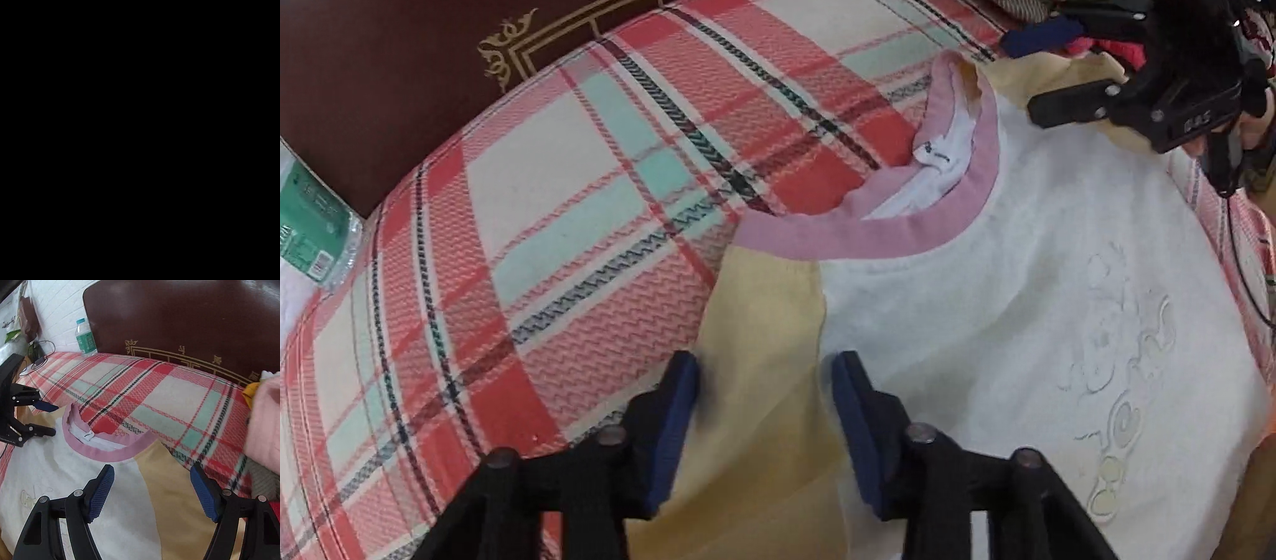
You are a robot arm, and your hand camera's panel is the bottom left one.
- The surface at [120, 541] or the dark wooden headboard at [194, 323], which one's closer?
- The surface at [120, 541] is closer.
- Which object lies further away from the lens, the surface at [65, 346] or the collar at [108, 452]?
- The surface at [65, 346], it's more distant.
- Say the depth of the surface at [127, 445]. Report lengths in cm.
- Around 15.8 cm.
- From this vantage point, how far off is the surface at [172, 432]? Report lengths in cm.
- 16.6 cm.
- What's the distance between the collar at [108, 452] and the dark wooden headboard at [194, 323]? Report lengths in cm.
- Straight line: 25.9 cm.
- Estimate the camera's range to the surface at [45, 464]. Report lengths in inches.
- 6.2 in or so.
